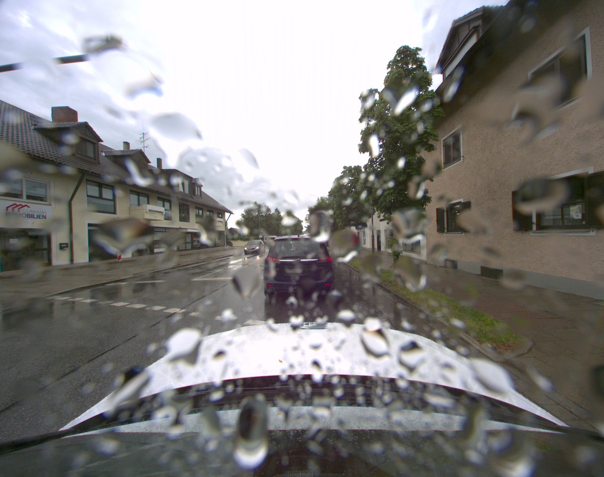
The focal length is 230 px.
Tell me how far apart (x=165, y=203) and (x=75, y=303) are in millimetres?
11960

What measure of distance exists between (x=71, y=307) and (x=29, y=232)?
15.8 feet

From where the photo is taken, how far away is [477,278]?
7231mm

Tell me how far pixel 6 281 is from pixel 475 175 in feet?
62.6

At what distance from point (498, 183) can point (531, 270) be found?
2.77 m

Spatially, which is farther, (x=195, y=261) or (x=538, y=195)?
(x=195, y=261)

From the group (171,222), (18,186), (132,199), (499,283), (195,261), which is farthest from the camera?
(171,222)

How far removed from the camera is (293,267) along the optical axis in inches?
209

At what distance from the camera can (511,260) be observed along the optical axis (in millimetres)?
6737

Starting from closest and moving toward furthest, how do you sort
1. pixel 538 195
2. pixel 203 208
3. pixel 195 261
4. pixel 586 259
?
pixel 586 259 → pixel 538 195 → pixel 195 261 → pixel 203 208

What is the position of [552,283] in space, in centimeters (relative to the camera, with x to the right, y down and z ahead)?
(610, 114, 561)

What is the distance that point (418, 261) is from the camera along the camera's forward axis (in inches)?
501

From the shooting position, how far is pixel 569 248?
5193 mm

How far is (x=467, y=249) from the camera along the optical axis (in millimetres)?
8728

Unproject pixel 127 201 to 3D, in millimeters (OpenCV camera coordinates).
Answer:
(-14521, -2859, 18327)

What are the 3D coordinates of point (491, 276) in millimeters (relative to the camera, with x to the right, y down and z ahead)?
(6212, 1289, 7573)

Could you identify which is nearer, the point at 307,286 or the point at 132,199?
the point at 307,286

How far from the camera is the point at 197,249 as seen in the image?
2903 cm

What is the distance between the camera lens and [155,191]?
20.4 meters

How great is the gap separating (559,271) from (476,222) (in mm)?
3048

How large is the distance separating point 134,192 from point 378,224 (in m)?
23.3

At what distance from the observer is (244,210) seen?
57.1m

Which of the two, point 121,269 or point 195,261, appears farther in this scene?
point 195,261
